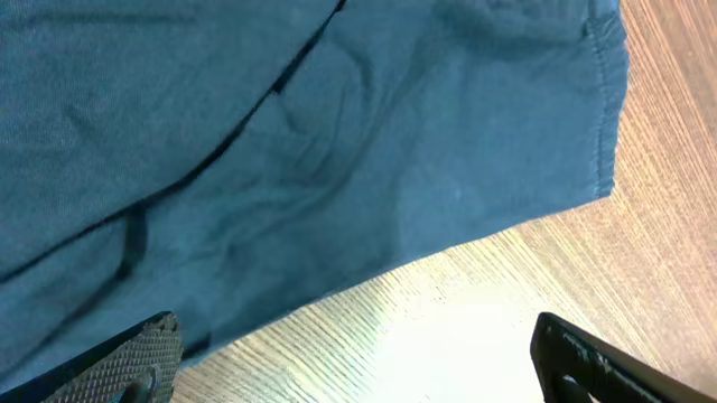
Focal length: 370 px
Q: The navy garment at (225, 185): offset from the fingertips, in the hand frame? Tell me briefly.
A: Should be 3.8 cm left, 3.0 cm up and 2.7 cm forward.
